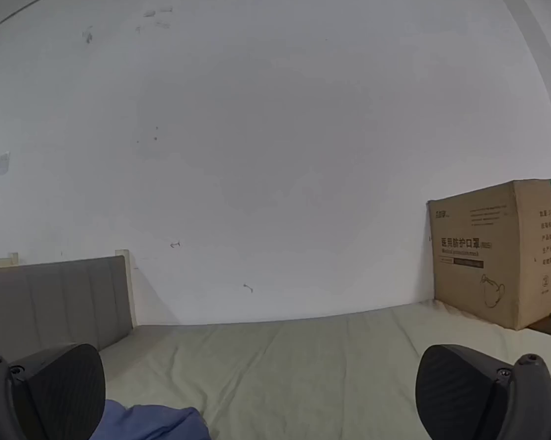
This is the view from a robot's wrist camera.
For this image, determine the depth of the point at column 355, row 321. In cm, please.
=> The point at column 355, row 321 is at a depth of 111cm.
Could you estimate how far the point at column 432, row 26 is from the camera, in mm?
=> From the viewpoint of this photo, the point at column 432, row 26 is 1345mm away.
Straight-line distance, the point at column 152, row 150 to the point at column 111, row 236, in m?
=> The real-world distance between the point at column 152, row 150 and the point at column 111, row 236 is approximately 0.49m.
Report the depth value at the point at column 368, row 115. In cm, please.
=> The point at column 368, row 115 has a depth from the camera of 132cm.
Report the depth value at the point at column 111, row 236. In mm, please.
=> From where the picture was taken, the point at column 111, row 236 is about 1283mm away.
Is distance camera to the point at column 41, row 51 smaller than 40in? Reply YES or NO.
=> NO
